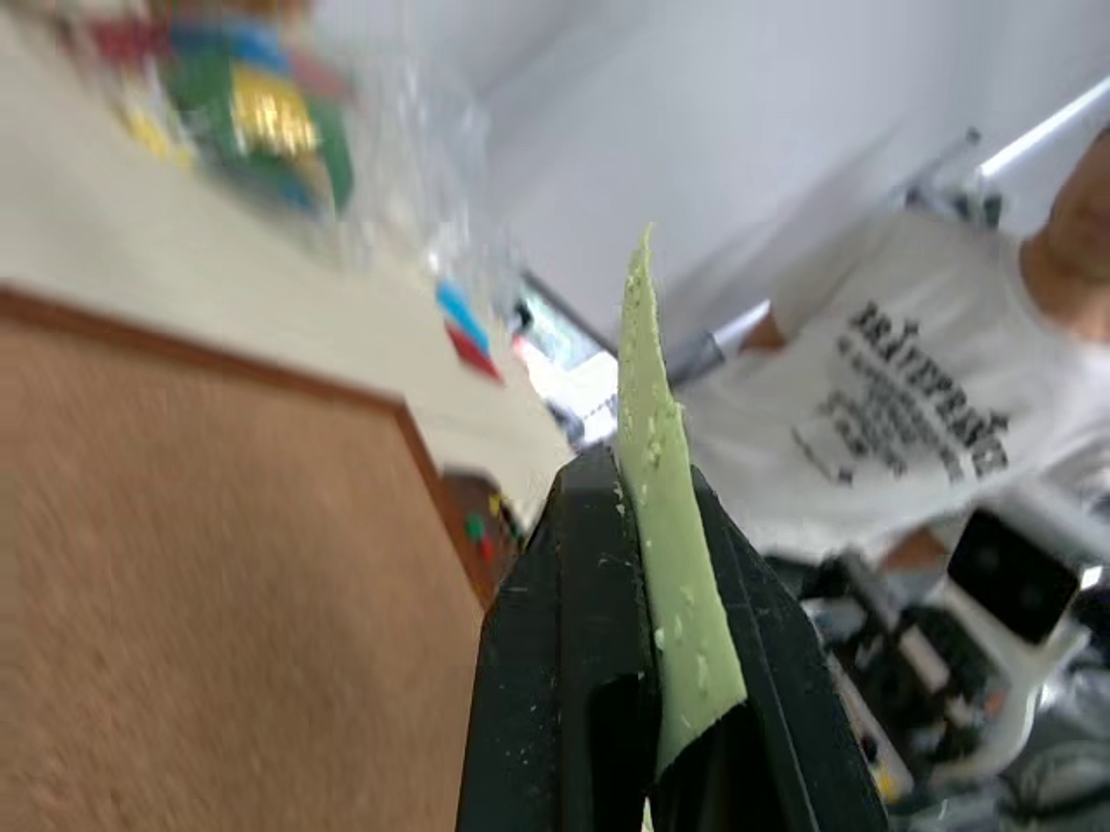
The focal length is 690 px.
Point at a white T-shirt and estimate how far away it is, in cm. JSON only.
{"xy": [923, 390], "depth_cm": 83.4}
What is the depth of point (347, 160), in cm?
45.6
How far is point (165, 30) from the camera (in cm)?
35.0
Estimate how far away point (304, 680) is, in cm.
24.4
